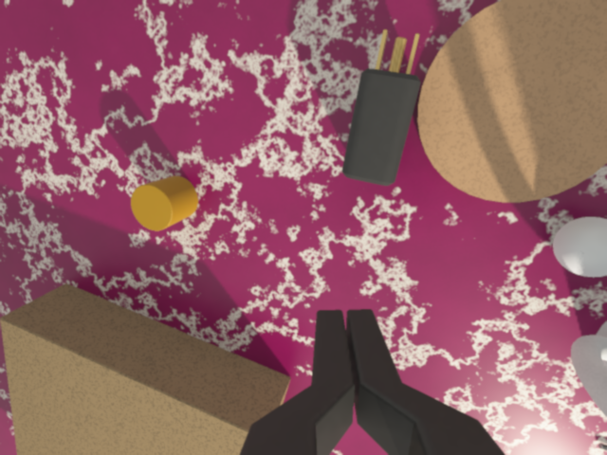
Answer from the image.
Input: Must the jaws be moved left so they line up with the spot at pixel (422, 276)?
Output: no
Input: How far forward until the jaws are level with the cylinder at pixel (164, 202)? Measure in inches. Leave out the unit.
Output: 4.0
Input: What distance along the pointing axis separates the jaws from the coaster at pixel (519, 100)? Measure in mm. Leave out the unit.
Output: 84
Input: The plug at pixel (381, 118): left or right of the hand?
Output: right
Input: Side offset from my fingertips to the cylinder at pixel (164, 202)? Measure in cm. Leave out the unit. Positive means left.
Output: 8.9
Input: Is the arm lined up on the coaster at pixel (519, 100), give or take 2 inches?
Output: no
